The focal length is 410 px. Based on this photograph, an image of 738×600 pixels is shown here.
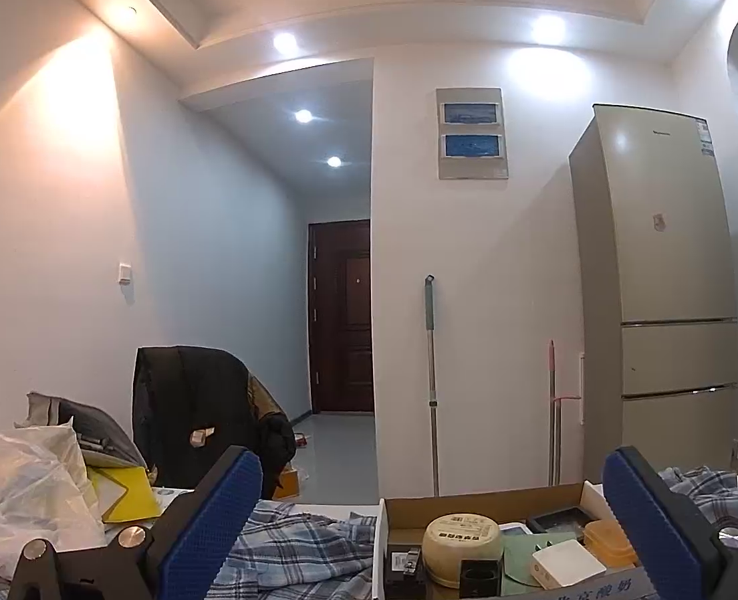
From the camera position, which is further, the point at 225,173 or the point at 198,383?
the point at 225,173

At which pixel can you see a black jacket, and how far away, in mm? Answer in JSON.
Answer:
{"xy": [200, 407], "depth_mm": 1396}

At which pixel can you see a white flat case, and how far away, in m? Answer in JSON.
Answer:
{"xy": [568, 567], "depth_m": 0.235}

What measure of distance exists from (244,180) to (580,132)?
2536 mm

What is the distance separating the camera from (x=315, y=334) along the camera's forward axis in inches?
180.86

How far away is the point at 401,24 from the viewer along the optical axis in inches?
68.48

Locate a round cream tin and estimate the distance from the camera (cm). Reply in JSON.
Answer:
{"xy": [462, 547], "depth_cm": 28.2}

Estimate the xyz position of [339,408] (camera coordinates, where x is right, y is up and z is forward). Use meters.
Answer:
(-0.339, -1.189, 4.448)

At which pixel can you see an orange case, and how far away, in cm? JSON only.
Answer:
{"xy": [609, 544], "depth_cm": 25.5}

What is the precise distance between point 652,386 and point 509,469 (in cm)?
76.6

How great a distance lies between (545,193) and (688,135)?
0.720 meters

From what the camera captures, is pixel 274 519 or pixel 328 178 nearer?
pixel 274 519

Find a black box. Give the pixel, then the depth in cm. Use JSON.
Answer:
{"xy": [404, 570], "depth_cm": 29.1}

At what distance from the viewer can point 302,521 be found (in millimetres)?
384

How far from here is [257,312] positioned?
340.8cm

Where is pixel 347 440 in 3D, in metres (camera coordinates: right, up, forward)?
(-0.204, -1.169, 3.317)

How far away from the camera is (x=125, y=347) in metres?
1.817

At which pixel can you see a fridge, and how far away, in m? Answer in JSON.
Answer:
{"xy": [662, 293], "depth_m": 1.120}

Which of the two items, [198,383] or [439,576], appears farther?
[198,383]

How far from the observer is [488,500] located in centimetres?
39.4

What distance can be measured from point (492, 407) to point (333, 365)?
3.009m

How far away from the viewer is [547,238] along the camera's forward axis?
5.509 ft

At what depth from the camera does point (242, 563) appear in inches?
11.81
